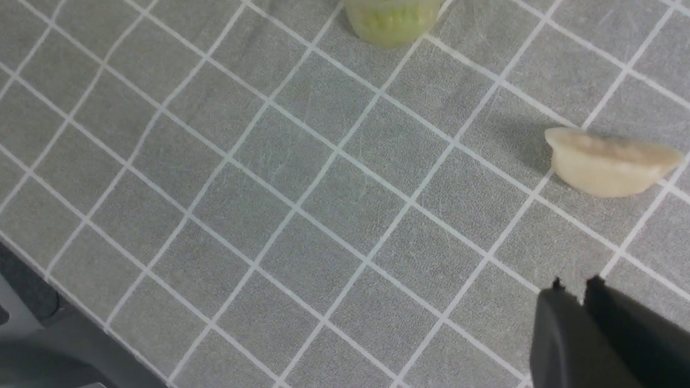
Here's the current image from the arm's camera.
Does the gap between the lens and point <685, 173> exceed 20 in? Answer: No
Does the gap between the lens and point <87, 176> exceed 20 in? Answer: No
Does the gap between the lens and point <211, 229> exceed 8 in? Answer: Yes
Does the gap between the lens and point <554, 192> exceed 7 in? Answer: Yes
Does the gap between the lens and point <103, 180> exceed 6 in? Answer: Yes
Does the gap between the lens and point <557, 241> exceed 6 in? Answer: Yes
